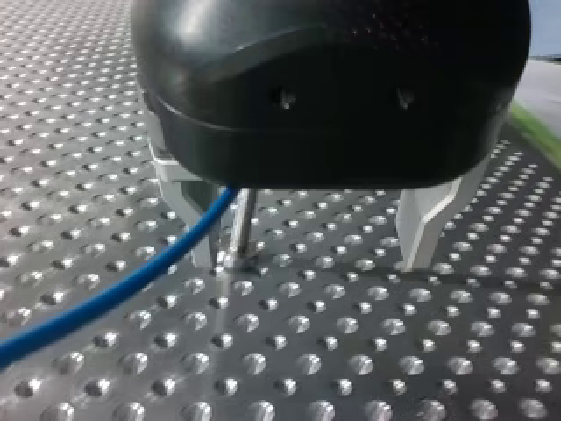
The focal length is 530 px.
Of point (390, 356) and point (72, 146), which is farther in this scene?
point (72, 146)

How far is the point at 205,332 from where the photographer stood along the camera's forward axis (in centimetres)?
19.1

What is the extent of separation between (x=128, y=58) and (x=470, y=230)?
0.295m

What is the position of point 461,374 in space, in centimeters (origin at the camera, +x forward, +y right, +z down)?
(19.8, 6.7, 6.1)

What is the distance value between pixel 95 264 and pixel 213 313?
52 mm

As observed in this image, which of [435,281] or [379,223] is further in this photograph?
[379,223]

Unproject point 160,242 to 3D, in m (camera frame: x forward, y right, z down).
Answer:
(0.235, -0.053, 0.014)

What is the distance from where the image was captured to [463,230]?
0.292 m

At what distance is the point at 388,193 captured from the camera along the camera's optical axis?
31.1 centimetres

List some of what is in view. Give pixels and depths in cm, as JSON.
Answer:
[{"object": "thin post", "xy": [242, 225], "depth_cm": 21.9}]

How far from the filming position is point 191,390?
0.168 metres

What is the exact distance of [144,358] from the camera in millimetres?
176

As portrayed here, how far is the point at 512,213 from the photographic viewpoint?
0.322m

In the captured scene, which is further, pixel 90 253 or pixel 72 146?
pixel 72 146

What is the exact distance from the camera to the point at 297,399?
174 mm

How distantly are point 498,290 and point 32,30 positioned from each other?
411mm

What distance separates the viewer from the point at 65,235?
225mm

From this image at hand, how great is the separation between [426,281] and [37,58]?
0.320 m
